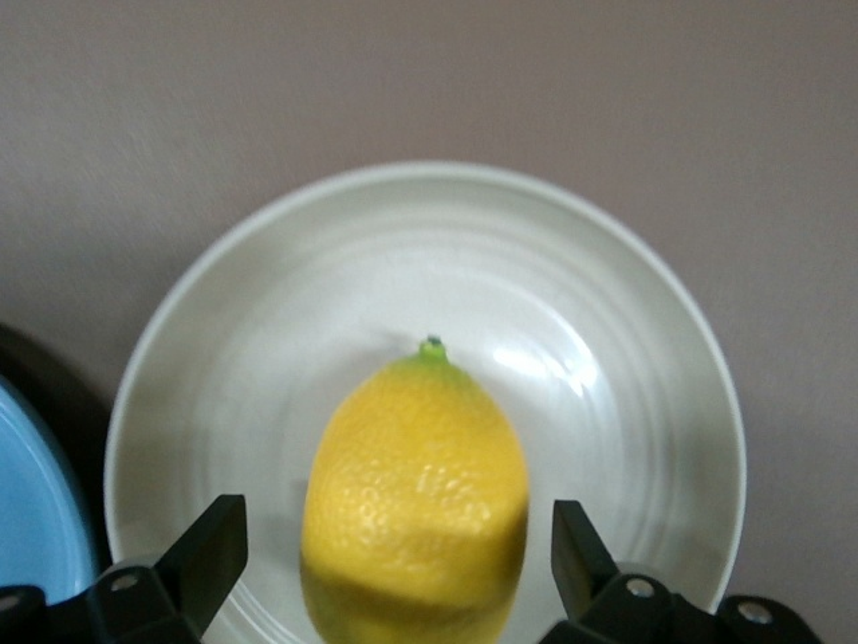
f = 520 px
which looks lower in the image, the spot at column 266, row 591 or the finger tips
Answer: the spot at column 266, row 591
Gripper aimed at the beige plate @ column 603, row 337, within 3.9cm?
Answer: no
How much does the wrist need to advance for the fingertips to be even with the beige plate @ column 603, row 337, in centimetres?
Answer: approx. 1.1cm
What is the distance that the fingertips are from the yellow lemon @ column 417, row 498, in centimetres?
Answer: approx. 4.5cm
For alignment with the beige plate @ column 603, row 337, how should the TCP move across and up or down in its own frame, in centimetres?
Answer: right 6.6cm / up 5.8cm
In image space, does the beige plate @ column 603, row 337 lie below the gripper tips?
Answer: no
